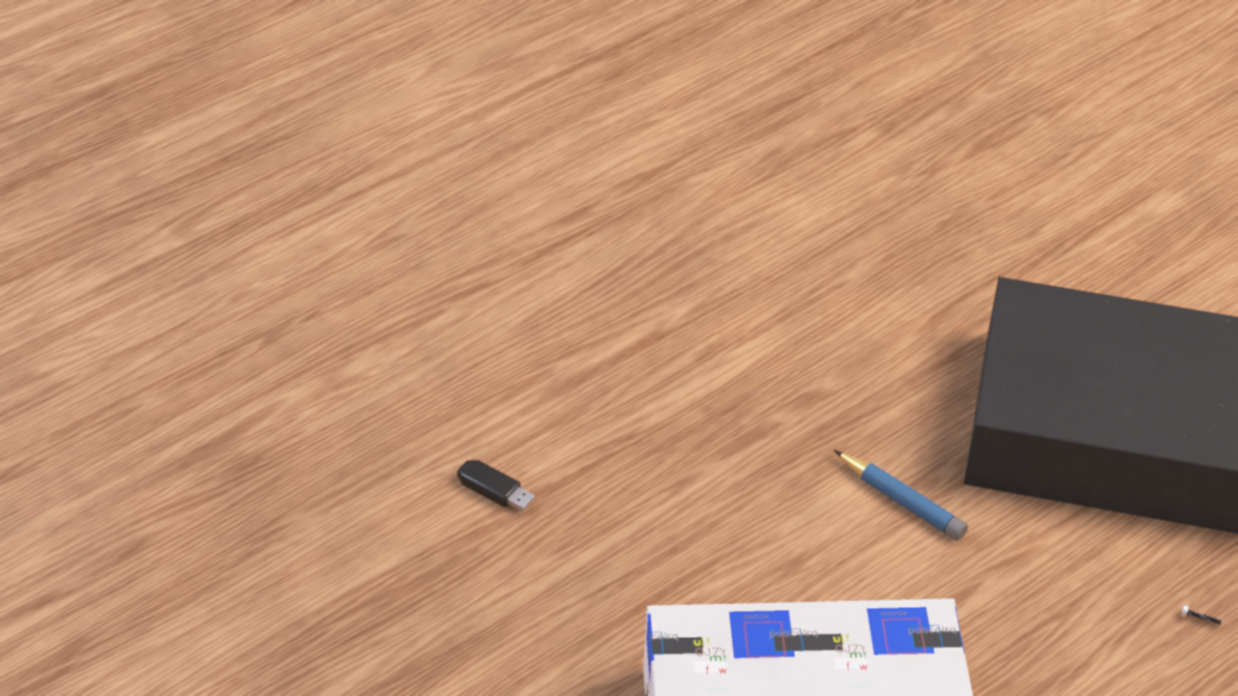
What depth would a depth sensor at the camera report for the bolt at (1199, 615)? 1.40m
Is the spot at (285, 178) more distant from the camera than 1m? yes
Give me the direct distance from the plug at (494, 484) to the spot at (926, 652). 0.29m
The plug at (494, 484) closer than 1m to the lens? no
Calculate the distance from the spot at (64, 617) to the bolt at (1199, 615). 0.65m
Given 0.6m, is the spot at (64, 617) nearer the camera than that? no
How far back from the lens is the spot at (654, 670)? 1.30m
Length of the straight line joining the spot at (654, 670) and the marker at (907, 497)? 0.23m
